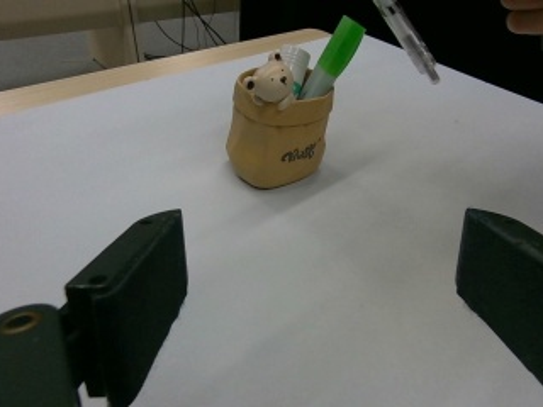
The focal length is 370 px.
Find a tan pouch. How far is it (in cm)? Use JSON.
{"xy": [277, 138], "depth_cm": 27.4}
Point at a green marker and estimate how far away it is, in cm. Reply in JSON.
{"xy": [347, 38], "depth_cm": 27.3}
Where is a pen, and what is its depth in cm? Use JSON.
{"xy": [416, 44], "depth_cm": 22.8}
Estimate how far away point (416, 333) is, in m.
0.222
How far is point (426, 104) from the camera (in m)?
0.467
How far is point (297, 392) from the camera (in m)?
0.189
